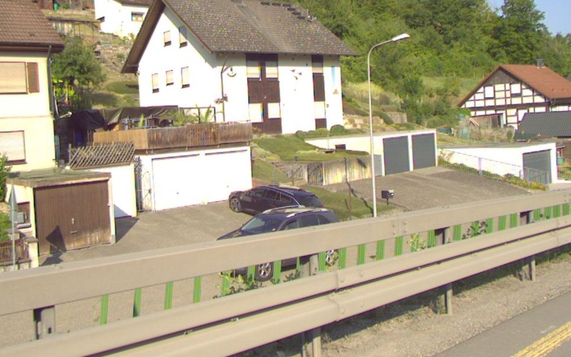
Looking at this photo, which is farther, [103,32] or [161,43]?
[103,32]

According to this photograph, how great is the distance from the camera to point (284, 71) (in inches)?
1651

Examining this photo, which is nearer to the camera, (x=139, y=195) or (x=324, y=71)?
(x=139, y=195)

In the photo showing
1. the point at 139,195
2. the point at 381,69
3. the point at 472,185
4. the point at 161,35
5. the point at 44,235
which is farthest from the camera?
the point at 381,69

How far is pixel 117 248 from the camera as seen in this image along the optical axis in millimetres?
19798

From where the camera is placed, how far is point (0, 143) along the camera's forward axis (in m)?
22.2

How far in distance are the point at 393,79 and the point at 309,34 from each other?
34460 mm

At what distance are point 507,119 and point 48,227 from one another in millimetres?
59609

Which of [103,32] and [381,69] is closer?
[103,32]

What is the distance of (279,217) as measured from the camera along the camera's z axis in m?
18.3

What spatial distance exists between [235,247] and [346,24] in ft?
223

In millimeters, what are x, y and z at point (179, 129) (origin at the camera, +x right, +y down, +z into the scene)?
(-4882, -2148, 26680)

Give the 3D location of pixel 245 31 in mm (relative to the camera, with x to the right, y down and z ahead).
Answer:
(-2784, -9831, 40475)

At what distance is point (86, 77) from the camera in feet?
125

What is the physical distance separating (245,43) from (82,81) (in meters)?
11.1

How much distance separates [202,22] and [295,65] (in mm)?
7683

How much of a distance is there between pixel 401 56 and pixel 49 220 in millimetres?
65251

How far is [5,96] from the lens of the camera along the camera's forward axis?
22.2 m

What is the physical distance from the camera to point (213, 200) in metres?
28.5

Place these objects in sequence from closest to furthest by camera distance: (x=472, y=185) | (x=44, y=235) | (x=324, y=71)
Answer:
(x=44, y=235), (x=472, y=185), (x=324, y=71)

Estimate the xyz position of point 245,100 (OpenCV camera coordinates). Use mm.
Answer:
(-2737, -4995, 39425)

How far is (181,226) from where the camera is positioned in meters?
23.6

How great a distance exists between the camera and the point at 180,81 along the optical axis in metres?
41.0
